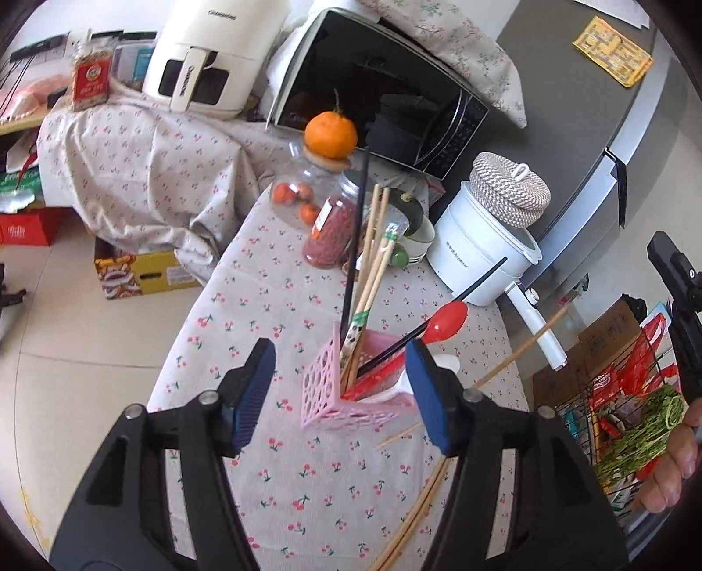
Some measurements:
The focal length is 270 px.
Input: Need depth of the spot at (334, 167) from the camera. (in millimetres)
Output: Approximately 388 mm.
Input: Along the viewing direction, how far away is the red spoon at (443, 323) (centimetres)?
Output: It's about 21 cm away.
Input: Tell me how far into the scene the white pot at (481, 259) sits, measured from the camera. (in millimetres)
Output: Around 447 mm.
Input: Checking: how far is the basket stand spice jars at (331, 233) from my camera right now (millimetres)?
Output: Approximately 361 mm.
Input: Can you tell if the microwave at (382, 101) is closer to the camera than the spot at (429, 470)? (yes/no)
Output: No
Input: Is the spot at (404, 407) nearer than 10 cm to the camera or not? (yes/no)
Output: No
